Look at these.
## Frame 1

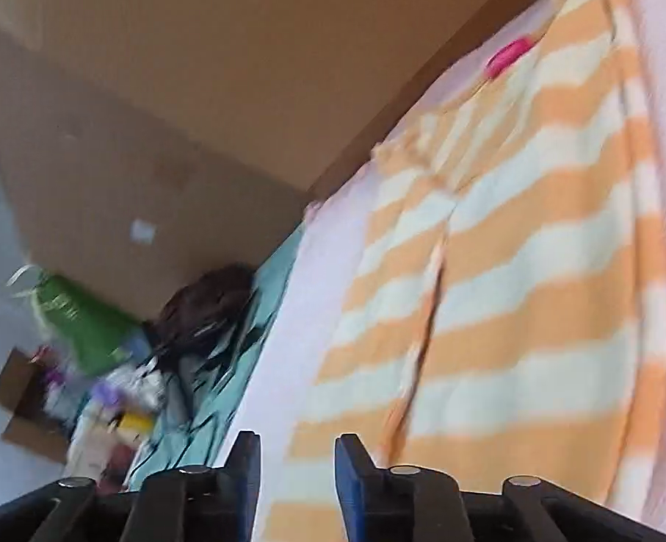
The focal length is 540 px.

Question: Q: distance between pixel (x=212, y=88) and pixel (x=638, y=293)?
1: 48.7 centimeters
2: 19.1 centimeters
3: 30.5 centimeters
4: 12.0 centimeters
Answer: 1

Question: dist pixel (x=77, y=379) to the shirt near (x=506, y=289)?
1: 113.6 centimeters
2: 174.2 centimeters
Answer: 2

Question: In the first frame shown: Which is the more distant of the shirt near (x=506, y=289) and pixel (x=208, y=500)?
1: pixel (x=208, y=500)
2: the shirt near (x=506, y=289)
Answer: 2

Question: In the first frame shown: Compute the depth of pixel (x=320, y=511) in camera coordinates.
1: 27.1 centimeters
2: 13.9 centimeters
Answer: 1

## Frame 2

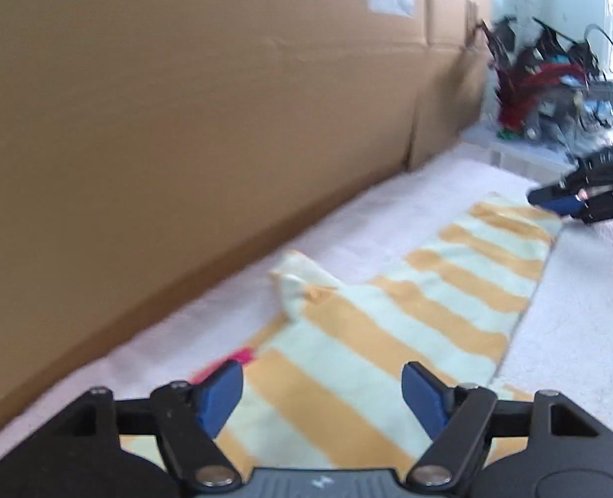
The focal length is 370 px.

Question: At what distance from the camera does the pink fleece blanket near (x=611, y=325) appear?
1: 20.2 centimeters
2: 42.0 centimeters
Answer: 1

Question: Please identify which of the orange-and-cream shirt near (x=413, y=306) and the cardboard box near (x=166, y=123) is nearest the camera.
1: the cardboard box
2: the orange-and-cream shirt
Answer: 1

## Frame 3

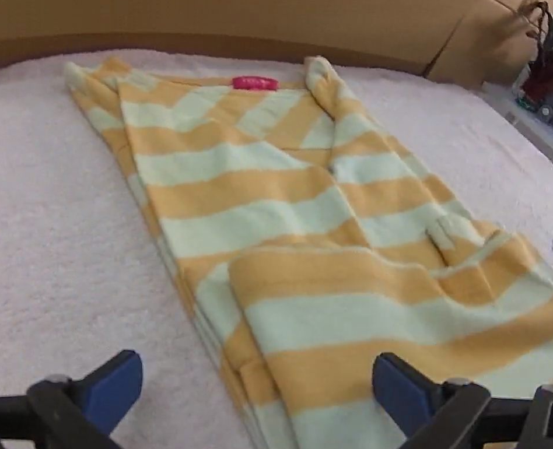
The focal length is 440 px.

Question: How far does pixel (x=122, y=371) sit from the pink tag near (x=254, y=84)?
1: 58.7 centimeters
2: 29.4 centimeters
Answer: 2

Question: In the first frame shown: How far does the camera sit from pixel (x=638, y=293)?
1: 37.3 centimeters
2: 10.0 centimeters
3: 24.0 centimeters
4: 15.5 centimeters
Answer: 4

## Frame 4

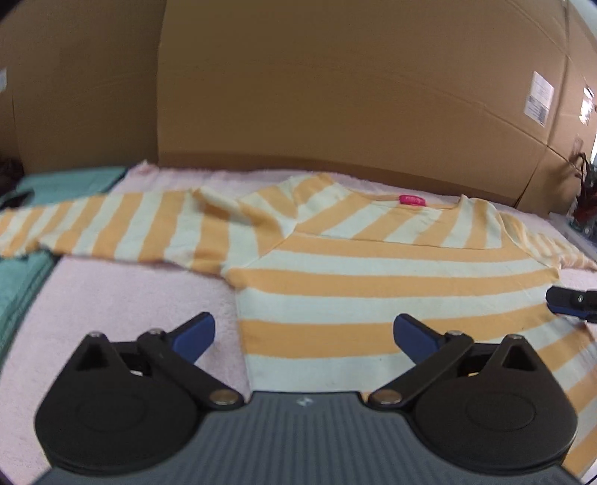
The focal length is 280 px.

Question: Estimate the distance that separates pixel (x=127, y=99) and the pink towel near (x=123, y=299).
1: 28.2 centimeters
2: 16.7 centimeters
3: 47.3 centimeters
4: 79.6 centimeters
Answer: 1

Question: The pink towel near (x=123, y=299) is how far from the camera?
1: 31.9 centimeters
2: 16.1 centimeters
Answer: 2

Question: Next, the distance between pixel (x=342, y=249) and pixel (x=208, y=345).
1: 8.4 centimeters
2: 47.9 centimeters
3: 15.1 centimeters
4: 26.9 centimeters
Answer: 3

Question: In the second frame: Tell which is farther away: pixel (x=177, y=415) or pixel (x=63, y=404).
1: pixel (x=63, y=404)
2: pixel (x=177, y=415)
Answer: 1

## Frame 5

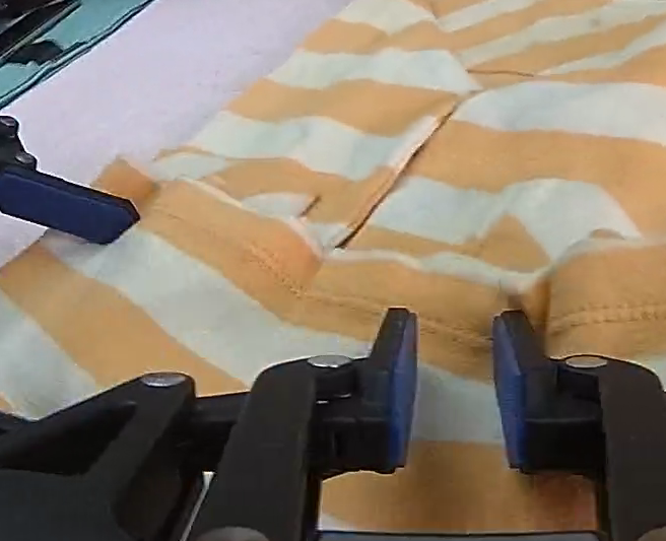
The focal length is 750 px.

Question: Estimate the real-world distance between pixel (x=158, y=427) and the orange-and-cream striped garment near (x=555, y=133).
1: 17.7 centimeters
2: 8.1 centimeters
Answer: 1

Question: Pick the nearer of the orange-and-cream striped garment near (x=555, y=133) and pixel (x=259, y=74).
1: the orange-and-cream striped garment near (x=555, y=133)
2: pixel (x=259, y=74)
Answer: 1

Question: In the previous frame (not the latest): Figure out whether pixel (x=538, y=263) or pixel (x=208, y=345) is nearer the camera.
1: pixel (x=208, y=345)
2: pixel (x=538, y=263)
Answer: 1

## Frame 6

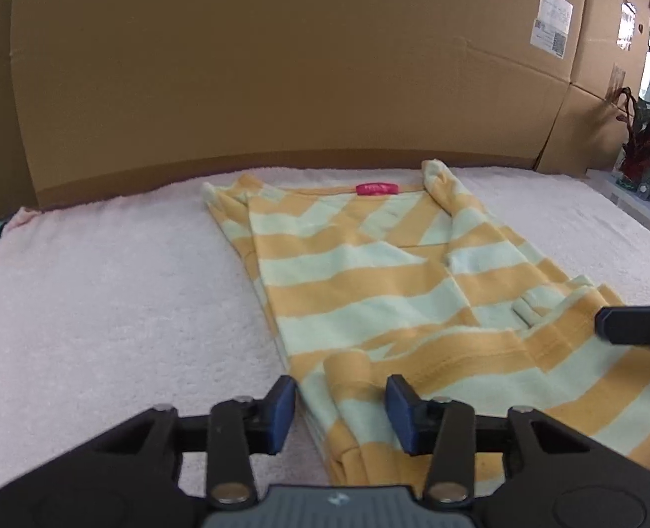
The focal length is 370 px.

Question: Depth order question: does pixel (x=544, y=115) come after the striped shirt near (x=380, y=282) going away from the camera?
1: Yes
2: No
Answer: 1

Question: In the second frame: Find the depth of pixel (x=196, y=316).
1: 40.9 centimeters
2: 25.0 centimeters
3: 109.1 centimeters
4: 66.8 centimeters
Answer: 2

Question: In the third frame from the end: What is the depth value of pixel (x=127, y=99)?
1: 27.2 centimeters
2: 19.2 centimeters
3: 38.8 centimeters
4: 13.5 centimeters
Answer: 1

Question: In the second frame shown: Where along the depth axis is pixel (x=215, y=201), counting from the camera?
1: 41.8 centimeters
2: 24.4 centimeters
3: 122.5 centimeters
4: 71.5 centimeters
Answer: 2

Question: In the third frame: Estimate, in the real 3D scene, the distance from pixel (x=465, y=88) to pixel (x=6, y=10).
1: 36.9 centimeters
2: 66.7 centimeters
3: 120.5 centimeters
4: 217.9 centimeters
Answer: 2

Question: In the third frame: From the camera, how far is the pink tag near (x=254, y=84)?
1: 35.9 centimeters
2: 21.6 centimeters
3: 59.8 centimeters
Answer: 1

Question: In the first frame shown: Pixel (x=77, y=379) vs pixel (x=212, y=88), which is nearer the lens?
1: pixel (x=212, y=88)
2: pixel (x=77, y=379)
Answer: 1

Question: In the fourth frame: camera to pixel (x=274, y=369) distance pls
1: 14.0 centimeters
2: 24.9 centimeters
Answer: 1

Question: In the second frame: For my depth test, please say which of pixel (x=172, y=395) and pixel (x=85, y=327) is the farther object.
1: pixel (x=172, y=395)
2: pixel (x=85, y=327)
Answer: 2

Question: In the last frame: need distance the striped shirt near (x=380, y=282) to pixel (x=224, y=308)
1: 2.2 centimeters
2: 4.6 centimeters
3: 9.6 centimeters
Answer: 3

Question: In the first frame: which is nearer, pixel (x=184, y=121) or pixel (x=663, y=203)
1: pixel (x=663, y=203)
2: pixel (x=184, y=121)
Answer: 1

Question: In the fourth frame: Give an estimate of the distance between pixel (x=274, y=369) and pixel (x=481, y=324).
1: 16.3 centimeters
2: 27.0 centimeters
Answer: 1

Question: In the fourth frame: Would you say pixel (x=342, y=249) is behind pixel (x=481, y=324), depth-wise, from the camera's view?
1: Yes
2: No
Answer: 1

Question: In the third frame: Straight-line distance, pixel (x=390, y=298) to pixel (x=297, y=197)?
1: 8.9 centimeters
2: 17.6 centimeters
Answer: 1

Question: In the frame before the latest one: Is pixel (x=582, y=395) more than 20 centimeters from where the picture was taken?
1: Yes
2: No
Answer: 2

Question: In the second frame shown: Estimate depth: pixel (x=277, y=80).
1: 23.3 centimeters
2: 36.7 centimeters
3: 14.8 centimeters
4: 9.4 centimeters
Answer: 1

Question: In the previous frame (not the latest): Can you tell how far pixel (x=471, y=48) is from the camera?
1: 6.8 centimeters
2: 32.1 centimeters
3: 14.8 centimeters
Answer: 2

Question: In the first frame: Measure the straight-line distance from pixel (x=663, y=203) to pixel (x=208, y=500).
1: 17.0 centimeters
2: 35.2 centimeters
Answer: 1

